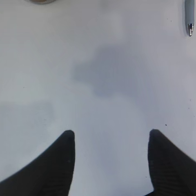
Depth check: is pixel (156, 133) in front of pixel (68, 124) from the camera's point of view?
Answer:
yes
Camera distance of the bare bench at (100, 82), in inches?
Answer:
9.7
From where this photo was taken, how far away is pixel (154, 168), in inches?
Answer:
4.2
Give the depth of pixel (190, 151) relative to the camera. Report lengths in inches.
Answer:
9.9
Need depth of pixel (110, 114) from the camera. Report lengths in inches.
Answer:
9.6
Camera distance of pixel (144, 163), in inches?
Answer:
9.6
